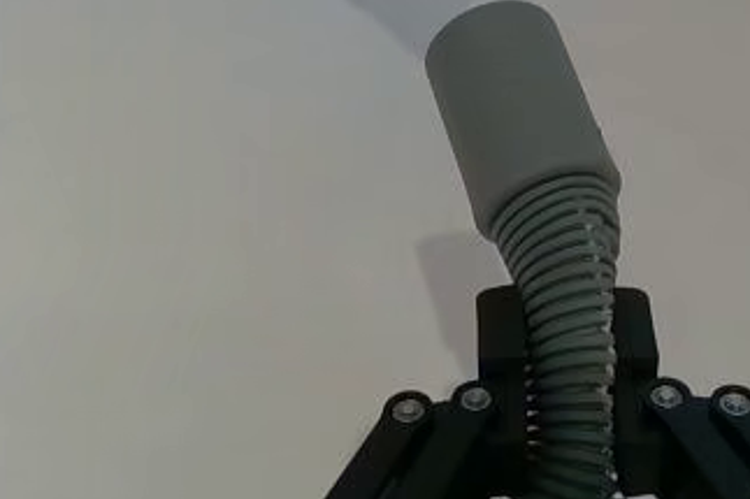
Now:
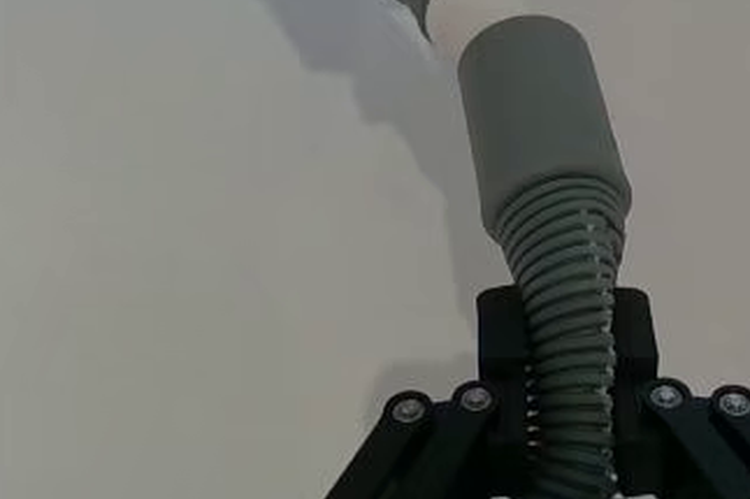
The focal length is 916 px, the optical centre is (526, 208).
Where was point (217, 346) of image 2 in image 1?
[295, 351]
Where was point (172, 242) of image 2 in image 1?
[252, 260]
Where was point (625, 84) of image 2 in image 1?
[642, 124]
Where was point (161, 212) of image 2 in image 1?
[241, 233]
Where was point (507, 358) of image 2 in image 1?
on the gripper
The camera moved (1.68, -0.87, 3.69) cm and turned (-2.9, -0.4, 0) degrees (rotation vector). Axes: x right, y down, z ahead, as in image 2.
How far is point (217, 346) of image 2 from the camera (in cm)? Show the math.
In image 1: (295, 351)
Lens distortion: small
Without the rotation = (295, 351) rotated by (2.9, 0.4, 0) degrees = (303, 304)
Parallax in x = 303 − 217 = 86 px
Pixels from centre = 303 − 526 = -223 px
Depth = (focal length × move right − pixels from centre × move ahead) / parallax = (916 × 1.68 − (-223) × 3.69) / 86 = (1538.88 − (-822.87)) / 86 = 2361.75 / 86 = 27.5 cm
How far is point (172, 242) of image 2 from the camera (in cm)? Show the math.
In image 1: (252, 260)
Lens distortion: small
Without the rotation = (252, 260) rotated by (2.9, 0.4, 0) degrees = (259, 214)
Parallax in x = 259 − 172 = 87 px
Pixels from centre = 259 − 526 = -267 px
Depth = (focal length × move right − pixels from centre × move ahead) / parallax = (916 × 1.68 − (-267) × 3.69) / 87 = (1538.88 − (-985.23)) / 87 = 2524.11 / 87 = 29.0 cm
